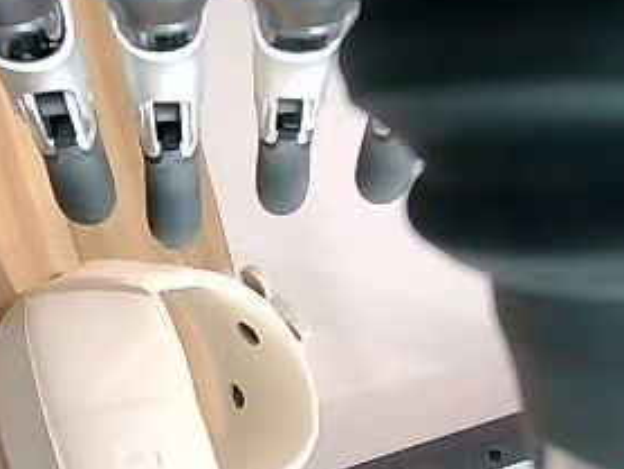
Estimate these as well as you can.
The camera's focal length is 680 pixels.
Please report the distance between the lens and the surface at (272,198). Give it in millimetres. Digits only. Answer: 168
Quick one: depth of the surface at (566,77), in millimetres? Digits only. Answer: 51
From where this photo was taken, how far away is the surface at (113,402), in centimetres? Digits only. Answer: 11.1
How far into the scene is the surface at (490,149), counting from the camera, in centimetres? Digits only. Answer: 5.6
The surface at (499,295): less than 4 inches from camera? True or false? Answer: true
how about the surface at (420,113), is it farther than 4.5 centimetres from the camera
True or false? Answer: true
